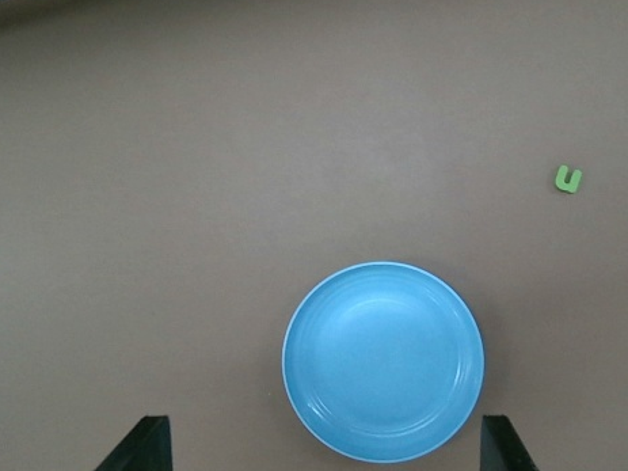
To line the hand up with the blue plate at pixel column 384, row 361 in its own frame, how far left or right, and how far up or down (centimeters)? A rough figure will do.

Right 3 centimetres, down 11 centimetres

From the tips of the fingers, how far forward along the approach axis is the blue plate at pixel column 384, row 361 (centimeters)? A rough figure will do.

36 centimetres

